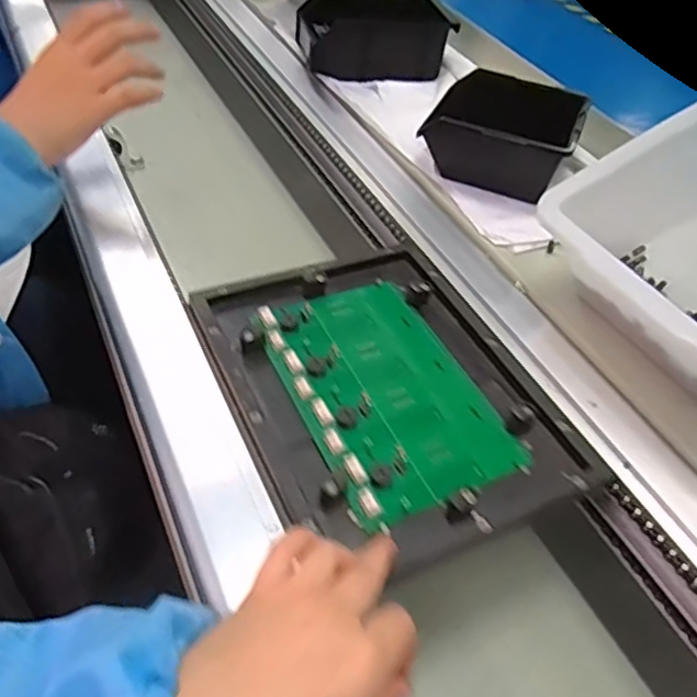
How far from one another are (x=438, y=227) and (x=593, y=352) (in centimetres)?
16.9

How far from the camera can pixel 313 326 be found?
0.471 meters

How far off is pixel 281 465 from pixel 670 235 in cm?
36.6

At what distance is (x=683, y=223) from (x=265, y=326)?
346 mm

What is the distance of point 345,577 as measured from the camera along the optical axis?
30.3 centimetres

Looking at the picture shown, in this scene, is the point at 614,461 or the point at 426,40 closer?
the point at 614,461

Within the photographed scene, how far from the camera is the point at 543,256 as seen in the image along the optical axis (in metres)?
0.539

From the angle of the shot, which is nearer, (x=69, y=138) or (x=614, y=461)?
(x=614, y=461)

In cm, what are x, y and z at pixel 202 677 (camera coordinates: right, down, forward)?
(-5.4, 12.3, 24.5)

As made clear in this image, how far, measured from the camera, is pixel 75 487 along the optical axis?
1.868ft

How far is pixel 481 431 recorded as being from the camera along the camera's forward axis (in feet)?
1.378

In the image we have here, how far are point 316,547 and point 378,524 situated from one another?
0.211 feet

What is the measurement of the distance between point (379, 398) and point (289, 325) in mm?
86

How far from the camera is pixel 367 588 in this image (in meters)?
0.303

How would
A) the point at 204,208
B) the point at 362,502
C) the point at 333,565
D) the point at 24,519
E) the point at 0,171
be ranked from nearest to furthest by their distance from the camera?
the point at 333,565, the point at 362,502, the point at 0,171, the point at 24,519, the point at 204,208

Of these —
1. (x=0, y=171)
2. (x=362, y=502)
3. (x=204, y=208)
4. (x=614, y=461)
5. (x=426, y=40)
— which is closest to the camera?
(x=362, y=502)

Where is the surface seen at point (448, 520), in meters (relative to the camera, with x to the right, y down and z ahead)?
(0.056, 0.097, 0.369)

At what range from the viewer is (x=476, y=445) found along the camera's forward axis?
41.2cm

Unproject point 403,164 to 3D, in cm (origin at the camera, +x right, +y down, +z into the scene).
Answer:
(5.2, -17.6, 62.3)

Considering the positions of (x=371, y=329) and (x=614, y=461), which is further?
(x=371, y=329)

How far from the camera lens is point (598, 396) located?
45.2cm

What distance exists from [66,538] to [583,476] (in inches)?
15.77

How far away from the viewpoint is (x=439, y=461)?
0.399 meters
